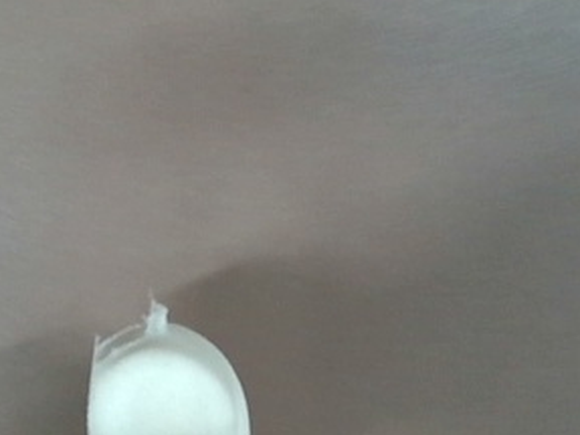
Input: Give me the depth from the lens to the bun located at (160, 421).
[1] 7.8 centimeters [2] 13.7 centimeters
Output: [2] 13.7 centimeters
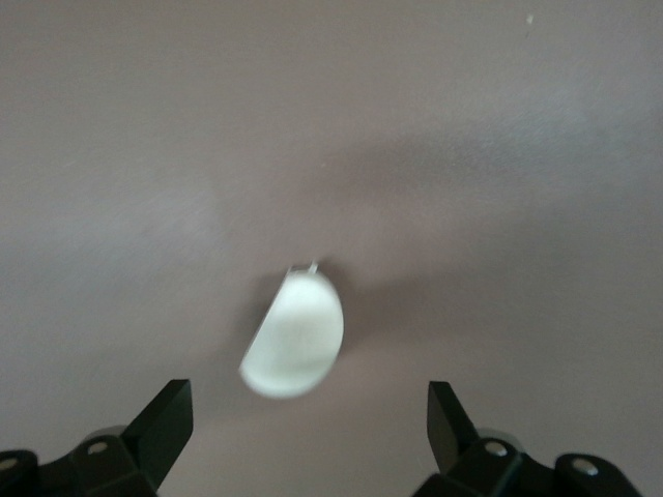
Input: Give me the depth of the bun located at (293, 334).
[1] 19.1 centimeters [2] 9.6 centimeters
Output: [1] 19.1 centimeters
